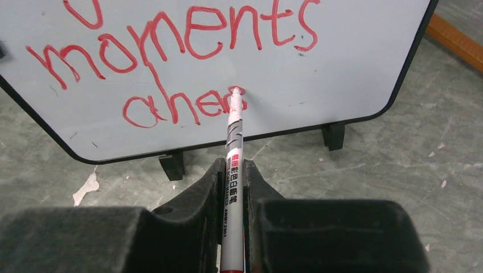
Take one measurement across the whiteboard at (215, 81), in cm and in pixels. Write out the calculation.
Real size ≈ 28.8 cm
Opposite edges: (6, 81), (397, 81)
Apparent size = 397 - 6 = 391 px
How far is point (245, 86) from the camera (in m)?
0.189
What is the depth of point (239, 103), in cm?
17.4
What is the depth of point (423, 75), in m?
0.273
